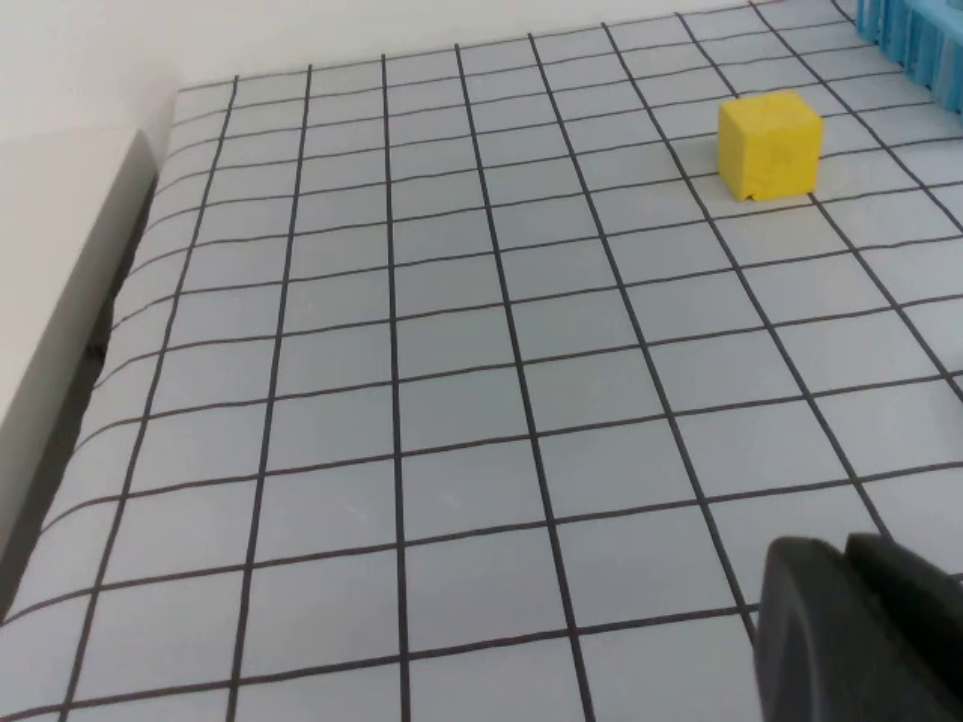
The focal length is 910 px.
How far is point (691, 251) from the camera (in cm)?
39.8
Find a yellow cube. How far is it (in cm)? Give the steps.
Pixel: (771, 134)
Opposite edges: (770, 94), (770, 199)
Apparent size = 199 - 94 = 105 px
True size ~ 4.8 cm
Depth = focal length * true size / apparent size = 910 * 4.8 / 105 = 41.6 cm
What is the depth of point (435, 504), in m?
0.301
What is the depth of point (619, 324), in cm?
36.5
